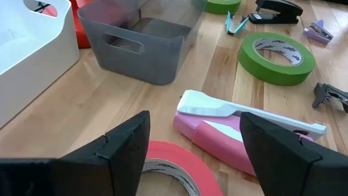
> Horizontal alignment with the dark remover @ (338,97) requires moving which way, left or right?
right
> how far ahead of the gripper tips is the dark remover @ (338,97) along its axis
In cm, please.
approximately 16.1cm
